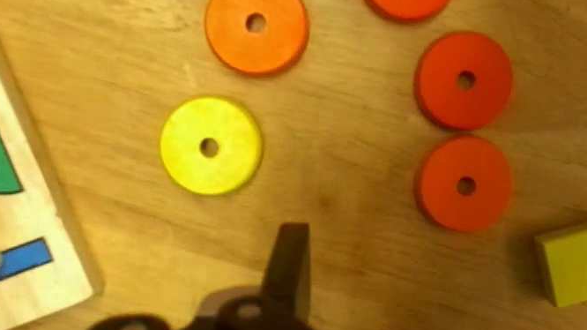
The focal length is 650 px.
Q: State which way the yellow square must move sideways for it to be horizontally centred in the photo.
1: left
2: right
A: 1: left
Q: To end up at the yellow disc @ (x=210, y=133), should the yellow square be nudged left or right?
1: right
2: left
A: 2: left
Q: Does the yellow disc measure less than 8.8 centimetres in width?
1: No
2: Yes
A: 2: Yes
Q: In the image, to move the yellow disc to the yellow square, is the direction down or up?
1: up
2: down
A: 2: down
